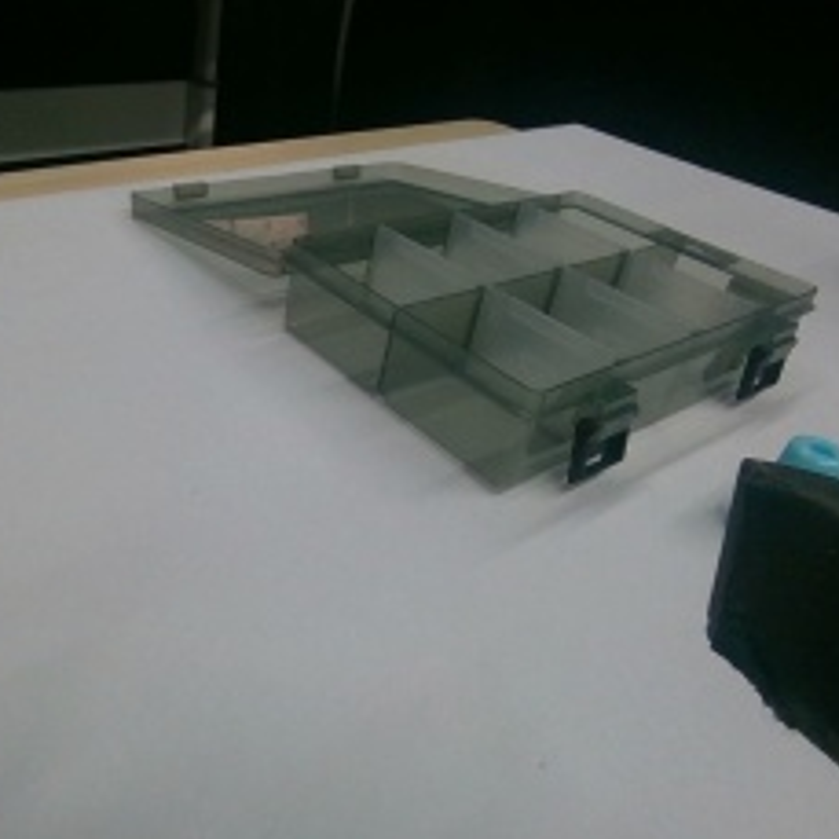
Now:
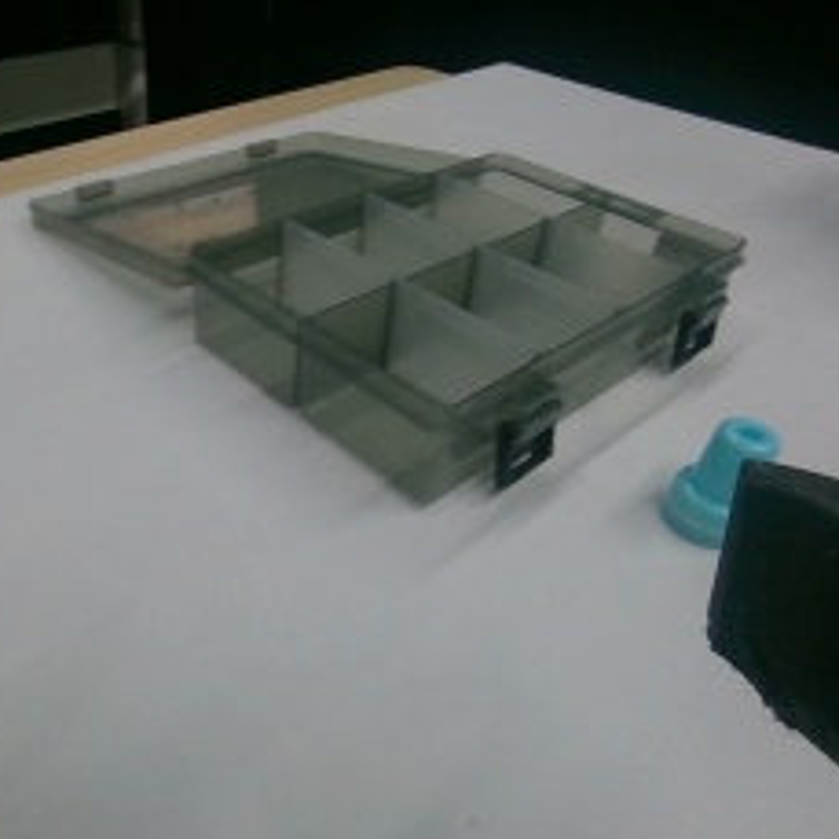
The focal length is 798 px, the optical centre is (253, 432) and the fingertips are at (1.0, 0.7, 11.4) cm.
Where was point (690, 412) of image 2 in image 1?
[754, 440]
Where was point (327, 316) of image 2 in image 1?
[422, 308]
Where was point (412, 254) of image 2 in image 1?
[496, 268]
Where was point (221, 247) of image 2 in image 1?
[318, 244]
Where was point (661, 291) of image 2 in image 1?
[735, 321]
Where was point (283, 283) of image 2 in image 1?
[373, 284]
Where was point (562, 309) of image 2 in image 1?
[639, 328]
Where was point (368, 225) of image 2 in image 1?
[453, 241]
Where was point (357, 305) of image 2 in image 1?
[449, 303]
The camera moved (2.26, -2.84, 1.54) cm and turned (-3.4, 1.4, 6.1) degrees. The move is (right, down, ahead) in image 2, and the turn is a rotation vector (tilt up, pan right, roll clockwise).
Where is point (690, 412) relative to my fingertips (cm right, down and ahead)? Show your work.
Same point in image 1: (754, 440)
Lens distortion: small
Corrected for the turn = (754, 440) rotated by (3.4, -1.4, -6.1) degrees = (724, 341)
Disparity in y = 341 - 412 = -71 px
Pixels from centre = 341 - 432 = -91 px
Depth = (focal length * move down - pixels from centre * move ahead) / disparity = (798 * (-2.84) - (-91) * 1.54) / (-71) = (-2266.32 - (-140.14)) / (-71) = -2126.18 / (-71) = 29.9 cm
Right of the camera ~ 16.5 cm
Down from the camera ~ -0.8 cm
Offset = (right, down, depth) - fingertips = (16.5, -0.8, 29.9) - (1.0, 0.7, 11.4) = (15.5, -1.5, 18.5) cm
If I closed now, would that point be between the fingertips? no
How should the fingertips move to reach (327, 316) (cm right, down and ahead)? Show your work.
Same point in image 1: (422, 308)
Lens distortion: small
Corrected for the turn = (422, 308) rotated by (3.4, -1.4, -6.1) degrees = (387, 243)
Disparity in y = 243 - 316 = -73 px
Pixels from centre = 243 - 432 = -189 px
Depth = (focal length * move down - pixels from centre * move ahead) / disparity = (798 * (-2.84) - (-189) * 1.54) / (-73) = (-2266.32 - (-291.06)) / (-73) = -1975.26 / (-73) = 27.1 cm
Right of the camera = (x - centre x) * depth / focal length = (327 - 253) * 27.1 / 798 = 2.5 cm
Down from the camera = (y - centre y) * depth / focal length = (316 - 432) * 27.1 / 798 = -3.9 cm
Offset = (right, down, depth) - fingertips = (2.5, -3.9, 27.1) - (1.0, 0.7, 11.4) = (1.5, -4.6, 15.7) cm
If I closed now, would that point be between the fingertips? no
